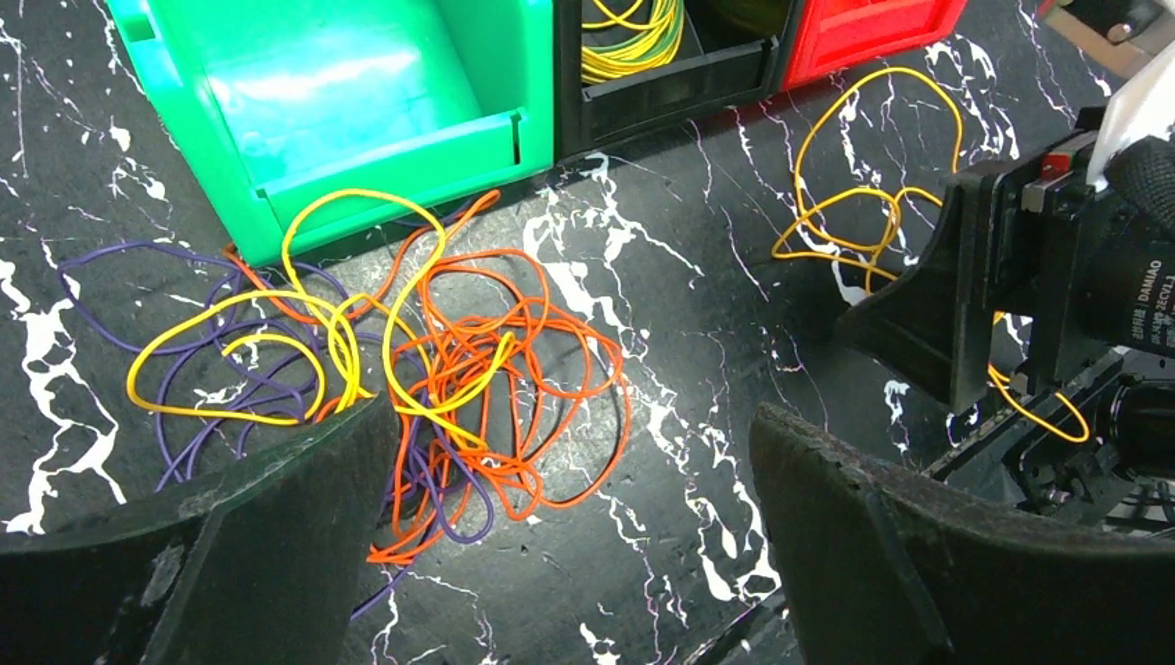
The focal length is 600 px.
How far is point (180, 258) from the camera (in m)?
0.224
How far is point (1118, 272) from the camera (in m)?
0.201
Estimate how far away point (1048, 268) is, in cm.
20.9
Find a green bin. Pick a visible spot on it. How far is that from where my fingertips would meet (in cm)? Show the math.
Where the fingertips would meet: pixel (567, 409), depth ≈ 14.9 cm
Green bin: pixel (320, 96), depth ≈ 24.0 cm
Forward = object depth - fingertip depth = 24.0 - 14.9 = 9.1 cm
Right of the fingertips ≈ -10.1 cm
Down from the fingertips ≈ -11.6 cm
Distance = √(forward² + right² + down²) = √(9.1² + (-10.1)² + (-11.6)²) = 17.9 cm
